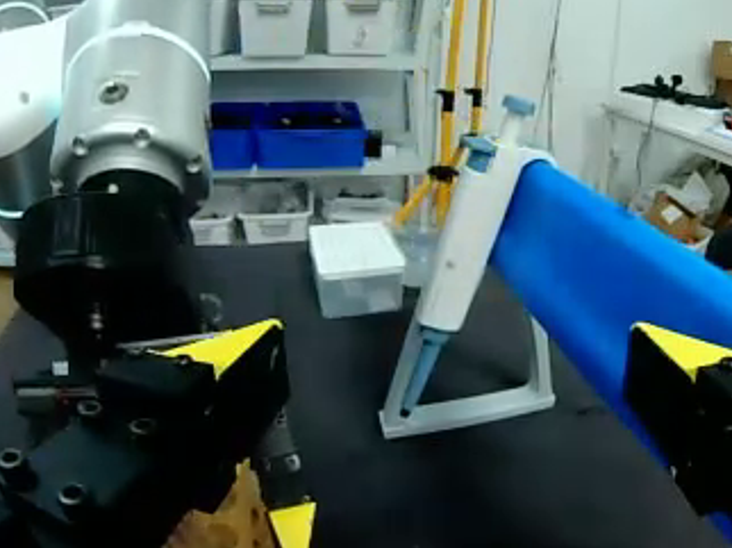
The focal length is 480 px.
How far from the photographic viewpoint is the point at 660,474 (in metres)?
0.337

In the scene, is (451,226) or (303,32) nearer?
(451,226)

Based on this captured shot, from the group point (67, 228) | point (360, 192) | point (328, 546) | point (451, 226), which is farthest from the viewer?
point (360, 192)

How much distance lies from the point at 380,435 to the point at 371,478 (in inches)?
2.01

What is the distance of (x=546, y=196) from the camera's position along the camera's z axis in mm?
231

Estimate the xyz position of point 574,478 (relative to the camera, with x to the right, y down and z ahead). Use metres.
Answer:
(0.162, 0.183, 0.355)

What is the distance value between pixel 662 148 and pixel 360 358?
2.907 m

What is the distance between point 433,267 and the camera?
0.278 m

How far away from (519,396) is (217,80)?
2146 mm

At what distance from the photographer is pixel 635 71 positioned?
2.341 m

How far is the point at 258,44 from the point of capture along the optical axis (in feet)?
5.021

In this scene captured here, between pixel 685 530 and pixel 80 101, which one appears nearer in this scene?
pixel 80 101

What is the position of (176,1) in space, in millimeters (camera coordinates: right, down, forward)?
(-130, -162, 254)

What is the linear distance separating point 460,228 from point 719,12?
3409mm

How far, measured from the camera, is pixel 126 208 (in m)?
0.156

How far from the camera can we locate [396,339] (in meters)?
0.545

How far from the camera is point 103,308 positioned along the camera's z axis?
153 mm

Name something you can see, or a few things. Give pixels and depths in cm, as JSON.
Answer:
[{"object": "pipette", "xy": [458, 244], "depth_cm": 26.4}]
